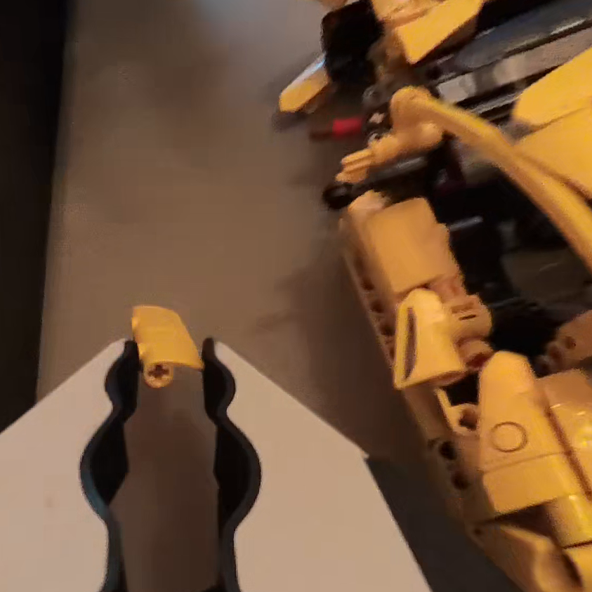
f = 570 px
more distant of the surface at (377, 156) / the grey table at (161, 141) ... the grey table at (161, 141)
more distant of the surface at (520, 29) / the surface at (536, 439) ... the surface at (520, 29)
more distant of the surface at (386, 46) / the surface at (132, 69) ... the surface at (132, 69)
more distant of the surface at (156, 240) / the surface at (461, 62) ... the surface at (156, 240)
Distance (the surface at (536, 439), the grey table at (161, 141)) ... 174 millimeters
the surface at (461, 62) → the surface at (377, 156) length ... 33 millimeters
